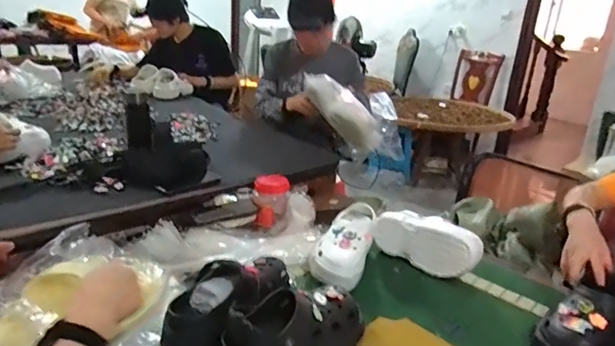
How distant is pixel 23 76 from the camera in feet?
5.665

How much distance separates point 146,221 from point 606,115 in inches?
80.51

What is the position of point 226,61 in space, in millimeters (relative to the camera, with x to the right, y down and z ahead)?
(-391, -538, 2133)

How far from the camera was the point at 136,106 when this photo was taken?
3.802 ft

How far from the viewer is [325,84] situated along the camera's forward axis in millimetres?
1414

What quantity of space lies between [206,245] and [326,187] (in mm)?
497

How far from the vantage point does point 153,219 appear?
40.05 inches

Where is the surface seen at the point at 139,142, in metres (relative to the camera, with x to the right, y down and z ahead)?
(-0.447, -0.080, 1.174)

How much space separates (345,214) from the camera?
1011 mm

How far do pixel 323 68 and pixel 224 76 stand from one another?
0.719m

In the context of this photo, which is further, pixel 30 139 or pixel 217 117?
pixel 217 117

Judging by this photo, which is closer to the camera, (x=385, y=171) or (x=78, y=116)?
(x=78, y=116)

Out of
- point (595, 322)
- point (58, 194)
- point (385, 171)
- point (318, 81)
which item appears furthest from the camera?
point (385, 171)

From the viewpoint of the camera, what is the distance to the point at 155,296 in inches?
31.90

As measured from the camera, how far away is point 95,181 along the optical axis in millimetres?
1028

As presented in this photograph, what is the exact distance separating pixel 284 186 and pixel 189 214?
0.237m

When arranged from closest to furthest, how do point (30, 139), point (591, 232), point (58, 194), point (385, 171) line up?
point (591, 232) < point (58, 194) < point (30, 139) < point (385, 171)

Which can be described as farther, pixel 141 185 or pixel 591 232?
pixel 141 185

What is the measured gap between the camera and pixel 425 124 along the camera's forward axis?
2772mm

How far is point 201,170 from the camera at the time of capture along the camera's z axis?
45.96 inches

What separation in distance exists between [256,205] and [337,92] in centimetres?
50.3

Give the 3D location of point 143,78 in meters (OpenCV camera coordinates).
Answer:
(-0.711, -0.408, 1.918)

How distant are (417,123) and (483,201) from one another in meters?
1.603
